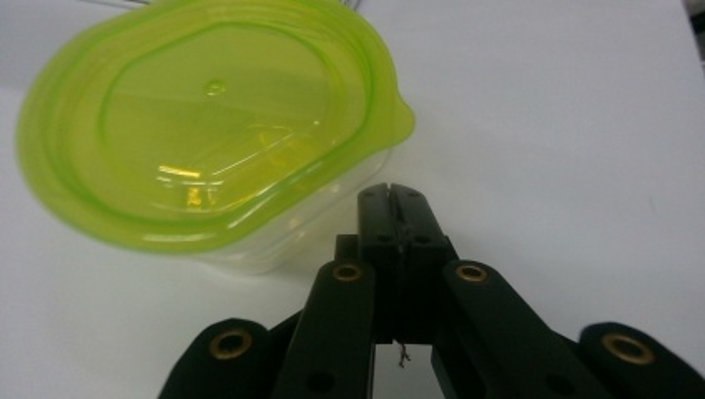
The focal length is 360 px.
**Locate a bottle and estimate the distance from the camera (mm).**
I'd need a view that shows the bottle, and this one doesn't.

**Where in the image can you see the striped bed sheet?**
I'd need a view that shows the striped bed sheet, and this one doesn't.

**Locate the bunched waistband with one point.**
I can't tell, because I don't see any bunched waistband.

**I need the actual distance from the container seen at (x=207, y=125) to point (x=391, y=34), not the on-screen one. Give it in mm. No need to be exact.**
Between the container seen at (x=207, y=125) and point (x=391, y=34), the distance is 121 mm.

